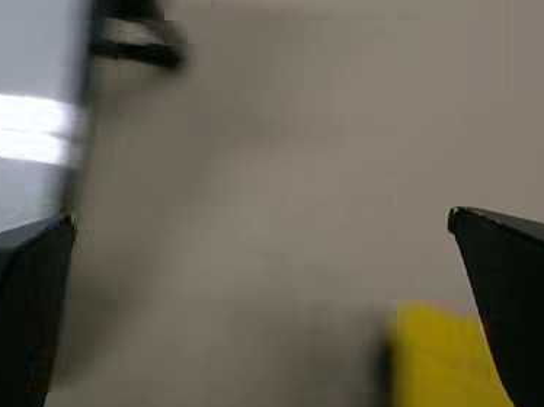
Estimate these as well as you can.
Now find how far the spot at pixel (269,406) is from the spot at pixel (51,25).
(a) 13.1 centimetres
(b) 6.9 centimetres
Answer:
a
Report the point-to-point distance between the spot at pixel (185,317) and the spot at pixel (304,326).
(a) 1.8 centimetres
(b) 3.9 centimetres
(c) 5.7 centimetres
(d) 2.7 centimetres
Answer:
b
Does the camera see the spot at pixel (186,106) from a shorter distance than the spot at pixel (185,317)?
(a) Yes
(b) No
Answer:
b
What's the camera's distance to the spot at pixel (304,326)?
(a) 19.1 centimetres
(b) 9.0 centimetres
Answer:
a
distance the spot at pixel (214,362) and the spot at pixel (186,106)
(a) 10.9 centimetres
(b) 1.2 centimetres
(c) 5.3 centimetres
(d) 2.5 centimetres
Answer:
a
For this image, is the spot at pixel (80,128) less than 30 centimetres away from the camera?
(a) No
(b) Yes
Answer:
b
